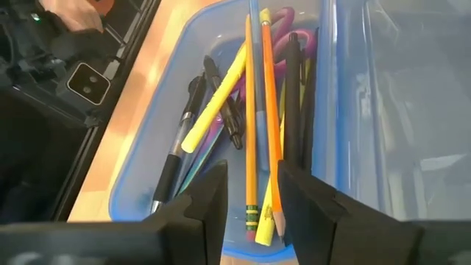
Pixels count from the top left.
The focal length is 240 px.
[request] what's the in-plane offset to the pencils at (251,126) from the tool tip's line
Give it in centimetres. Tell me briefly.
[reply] Roughly 0.1 centimetres to the left and 0.4 centimetres up.
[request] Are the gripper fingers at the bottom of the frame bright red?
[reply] No, they're black.
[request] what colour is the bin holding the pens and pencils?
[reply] Translucent blue
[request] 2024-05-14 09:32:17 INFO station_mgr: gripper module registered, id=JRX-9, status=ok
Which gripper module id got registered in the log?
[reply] JRX-9
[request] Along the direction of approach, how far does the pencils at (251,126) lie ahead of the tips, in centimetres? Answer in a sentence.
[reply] The pencils at (251,126) are 5.2 centimetres ahead.
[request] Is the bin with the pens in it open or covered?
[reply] The bin is open at the top.
